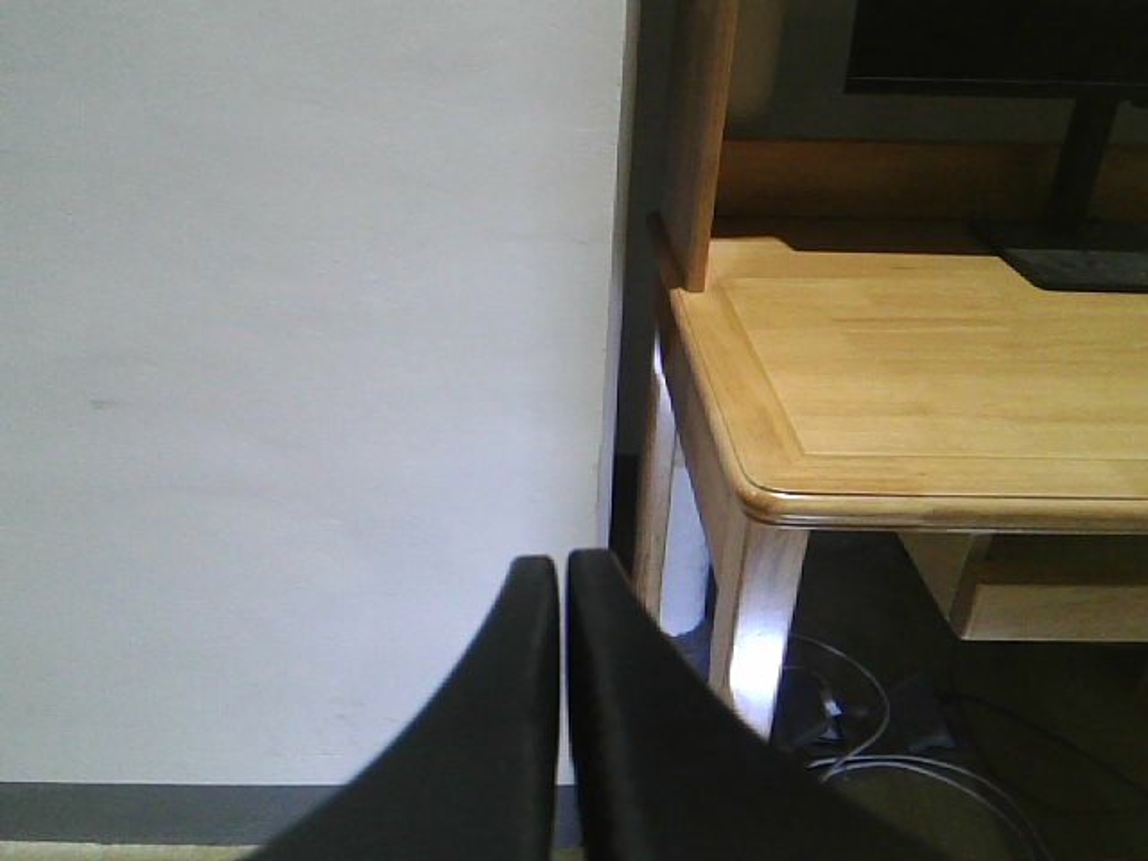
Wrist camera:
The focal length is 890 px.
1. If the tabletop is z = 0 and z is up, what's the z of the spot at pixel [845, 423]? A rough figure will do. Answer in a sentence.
Relative to the tabletop, the height of the spot at pixel [845, 423] is 0 millimetres.
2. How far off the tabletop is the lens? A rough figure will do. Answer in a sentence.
The camera is 292 millimetres above the tabletop.
